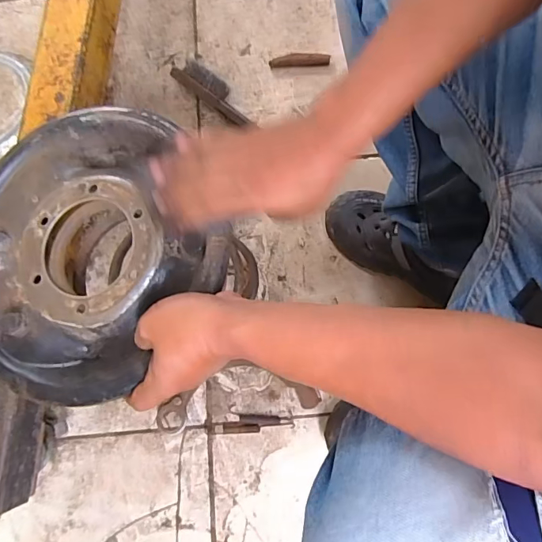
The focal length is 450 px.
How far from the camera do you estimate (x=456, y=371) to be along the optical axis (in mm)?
236

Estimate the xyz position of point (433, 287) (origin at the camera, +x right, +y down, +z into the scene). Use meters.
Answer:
(0.229, 0.022, 0.606)

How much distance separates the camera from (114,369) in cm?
39.5

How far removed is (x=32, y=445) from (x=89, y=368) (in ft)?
0.811

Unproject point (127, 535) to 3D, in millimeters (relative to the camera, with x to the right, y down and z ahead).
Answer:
(-197, 371, 663)

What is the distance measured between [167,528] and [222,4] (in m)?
0.881

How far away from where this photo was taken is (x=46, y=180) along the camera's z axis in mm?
449

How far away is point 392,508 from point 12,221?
16.31 inches

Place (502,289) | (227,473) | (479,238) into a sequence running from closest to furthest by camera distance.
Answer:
(502,289) < (479,238) < (227,473)

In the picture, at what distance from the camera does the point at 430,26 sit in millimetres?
295

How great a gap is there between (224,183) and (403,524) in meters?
0.271

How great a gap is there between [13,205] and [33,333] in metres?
0.128

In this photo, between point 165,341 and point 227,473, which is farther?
point 227,473

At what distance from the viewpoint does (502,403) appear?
0.723ft

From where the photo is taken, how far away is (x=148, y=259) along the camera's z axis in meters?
0.406

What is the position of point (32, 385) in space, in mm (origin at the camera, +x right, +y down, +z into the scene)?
(-200, 96, 403)

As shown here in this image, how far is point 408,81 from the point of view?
1.042 feet

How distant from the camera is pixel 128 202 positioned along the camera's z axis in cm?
42.3

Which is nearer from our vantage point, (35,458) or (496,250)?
(496,250)

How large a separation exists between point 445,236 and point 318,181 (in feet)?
0.770

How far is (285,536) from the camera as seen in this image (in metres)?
0.638

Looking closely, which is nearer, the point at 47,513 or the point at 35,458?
the point at 35,458

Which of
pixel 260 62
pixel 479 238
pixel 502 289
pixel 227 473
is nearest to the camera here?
pixel 502 289
